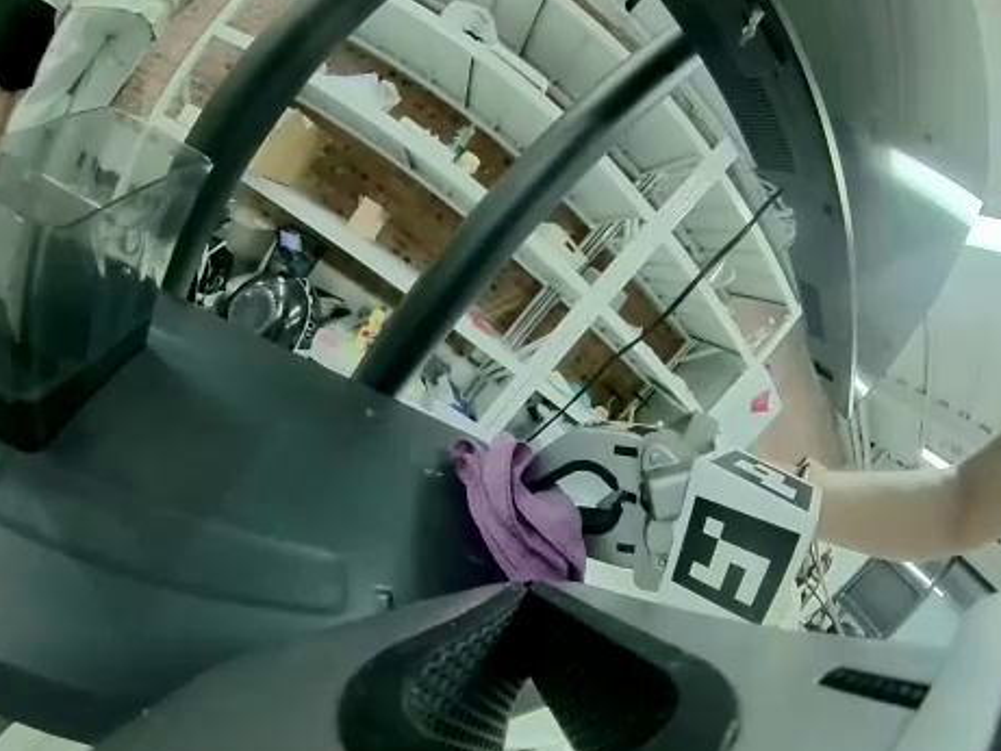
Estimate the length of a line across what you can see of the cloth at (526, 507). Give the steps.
Real span ≈ 7.0 cm
Edges: (475, 530), (563, 491)
Span in the image = √((563 - 475)² + (530 - 491)²) = 96 px
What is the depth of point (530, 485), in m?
0.245
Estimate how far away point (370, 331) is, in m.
1.402
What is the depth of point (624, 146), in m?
1.434
